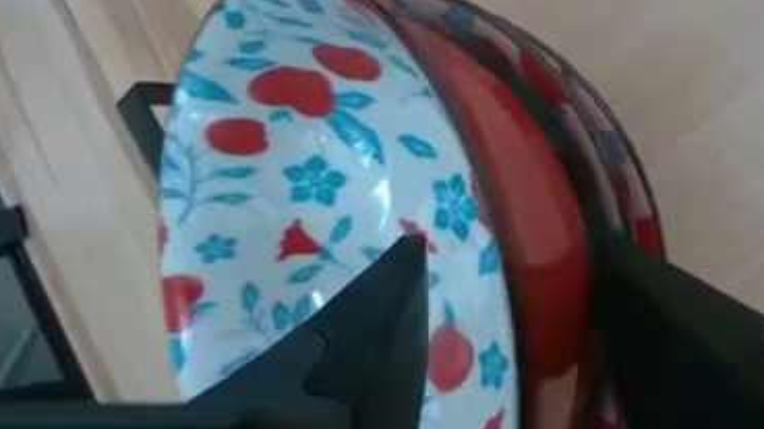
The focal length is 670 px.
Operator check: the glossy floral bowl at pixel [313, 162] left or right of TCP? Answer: Left
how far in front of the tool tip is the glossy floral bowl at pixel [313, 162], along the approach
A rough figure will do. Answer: Around 0.05 m
